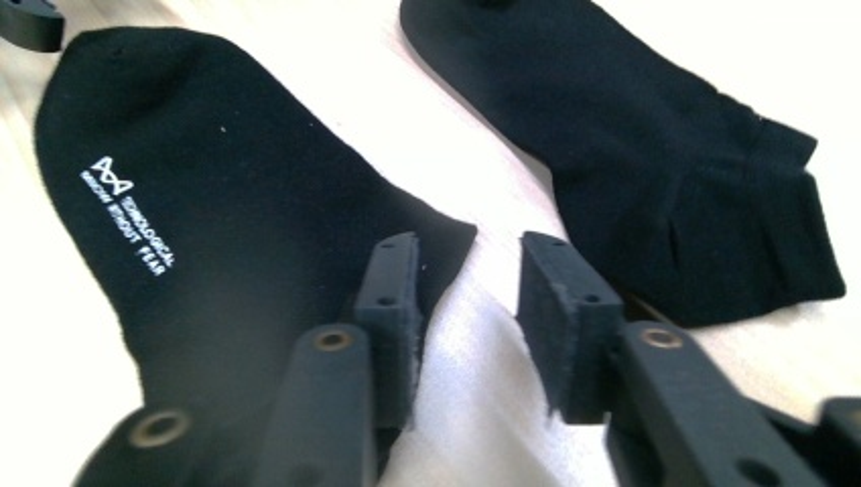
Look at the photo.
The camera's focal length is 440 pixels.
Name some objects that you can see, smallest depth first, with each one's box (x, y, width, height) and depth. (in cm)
1. black plastic part: [615, 323, 209, 164], 6.0 cm
2. black plastic part: [250, 325, 128, 162], 6.2 cm
3. black plastic part: [75, 406, 134, 81], 6.3 cm
4. black plastic part: [353, 233, 69, 195], 8.5 cm
5. black plastic part: [516, 231, 107, 193], 8.7 cm
6. black sock: [37, 28, 438, 457], 13.6 cm
7. black sock: [400, 0, 445, 325], 14.2 cm

